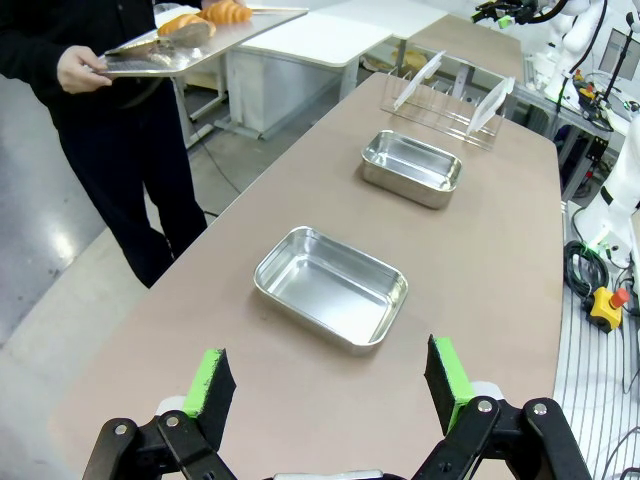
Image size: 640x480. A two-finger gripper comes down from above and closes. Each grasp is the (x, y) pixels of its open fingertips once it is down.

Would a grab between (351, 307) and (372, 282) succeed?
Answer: No

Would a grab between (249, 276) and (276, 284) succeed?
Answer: Yes

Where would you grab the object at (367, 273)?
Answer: [[331, 322], [348, 368]]

